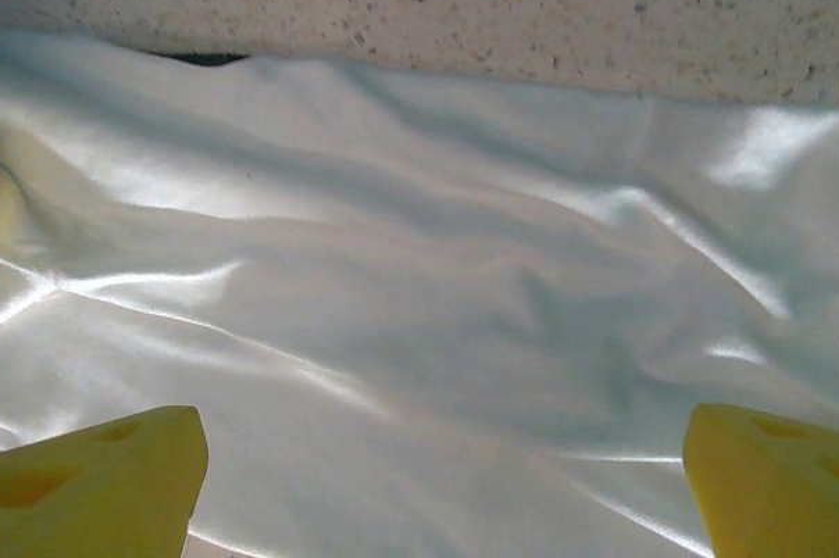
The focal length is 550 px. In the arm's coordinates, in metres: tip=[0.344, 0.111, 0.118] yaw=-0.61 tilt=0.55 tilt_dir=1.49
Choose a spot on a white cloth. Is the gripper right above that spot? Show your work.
White cloth: at (443, 304)
Spot straight below the gripper: (529, 329)
Offset right in the picture ≈ -0.032 m
Offset up in the picture ≈ 0.008 m
Picture right, in the arm's axes = (cos(yaw), sin(yaw)) = (cos(-0.61), sin(-0.61)) = (0.820, -0.573)
Picture up, in the arm's axes = (-sin(yaw), cos(yaw)) = (0.573, 0.820)
Move = offset right · picture right + offset up · picture up = -0.032 · (0.820, -0.573) + 0.008 · (0.573, 0.820) = (-0.022, 0.025) m
Target = tip + move = (0.344, 0.111) + (-0.022, 0.025) = (0.322, 0.136) m
Distance to move = √((-0.022)² + 0.025²) = 0.033 m
Lined up (within 0.02 m)? 0.033 ≥ 0.02, so no
